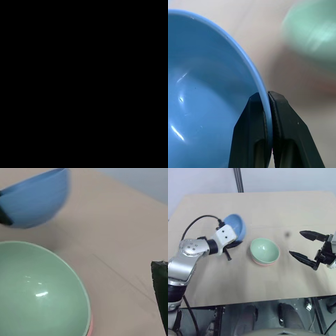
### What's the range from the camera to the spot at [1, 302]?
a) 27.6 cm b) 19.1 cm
a

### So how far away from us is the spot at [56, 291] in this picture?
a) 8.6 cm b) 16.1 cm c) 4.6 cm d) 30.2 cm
d

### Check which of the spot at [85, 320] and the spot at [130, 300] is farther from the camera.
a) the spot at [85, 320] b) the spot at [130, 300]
b

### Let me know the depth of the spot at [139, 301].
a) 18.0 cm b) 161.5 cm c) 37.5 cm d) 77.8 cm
c

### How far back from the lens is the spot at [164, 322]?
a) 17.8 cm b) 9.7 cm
b

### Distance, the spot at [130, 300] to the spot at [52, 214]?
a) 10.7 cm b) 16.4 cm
b

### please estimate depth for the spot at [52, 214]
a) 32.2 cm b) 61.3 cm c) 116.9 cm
a

